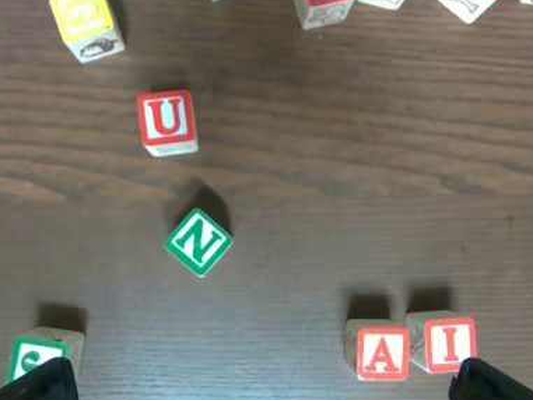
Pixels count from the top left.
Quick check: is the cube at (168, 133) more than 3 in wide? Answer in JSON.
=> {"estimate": false}
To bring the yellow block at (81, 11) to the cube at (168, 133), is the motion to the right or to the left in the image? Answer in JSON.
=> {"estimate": "right"}
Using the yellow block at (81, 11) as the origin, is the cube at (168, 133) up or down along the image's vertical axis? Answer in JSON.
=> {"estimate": "down"}
